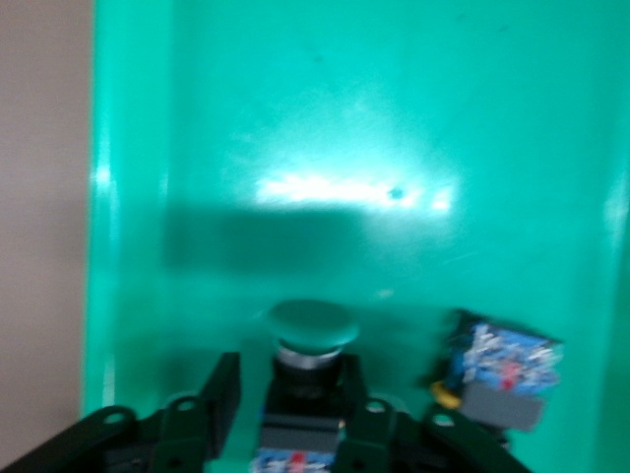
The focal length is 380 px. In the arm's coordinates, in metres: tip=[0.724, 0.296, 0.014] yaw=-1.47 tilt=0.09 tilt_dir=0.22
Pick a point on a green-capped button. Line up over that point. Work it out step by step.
Green-capped button: at (311, 327)
Spot straight below the gripper: (292, 376)
Gap right in the picture ~ 0.009 m
Gap up in the picture ~ 0.023 m
Picture right, in the arm's axes = (cos(yaw), sin(yaw)) = (cos(-1.47), sin(-1.47)) = (0.101, -0.995)
Picture up, in the arm's axes = (-sin(yaw), cos(yaw)) = (0.995, 0.101)
Move = gap right * picture right + gap up * picture up = 0.009 * (0.101, -0.995) + 0.023 * (0.995, 0.101) = (0.024, -0.007) m
Goal = tip + move = (0.724, 0.296) + (0.024, -0.007) = (0.748, 0.289) m
Length of the move = sqrt(0.024**2 + (-0.007)**2) = 0.025 m
Lined up before the move (within 0.02 m)? 0.025 >= 0.02, so no
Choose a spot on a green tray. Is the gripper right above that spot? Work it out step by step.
Green tray: at (404, 162)
Spot straight below the gripper: (292, 376)
Gap right in the picture ~ 0.053 m
Gap up in the picture ~ 0.093 m
Picture right, in the arm's axes = (cos(yaw), sin(yaw)) = (cos(-1.47), sin(-1.47)) = (0.101, -0.995)
Picture up, in the arm's axes = (-sin(yaw), cos(yaw)) = (0.995, 0.101)
Move = gap right * picture right + gap up * picture up = 0.053 * (0.101, -0.995) + 0.093 * (0.995, 0.101) = (0.098, -0.043) m
Goal = tip + move = (0.724, 0.296) + (0.098, -0.043) = (0.822, 0.253) m
Length of the move = sqrt(0.098**2 + (-0.043)**2) = 0.107 m
Lined up (within 0.02 m)? 0.107 >= 0.02, so no
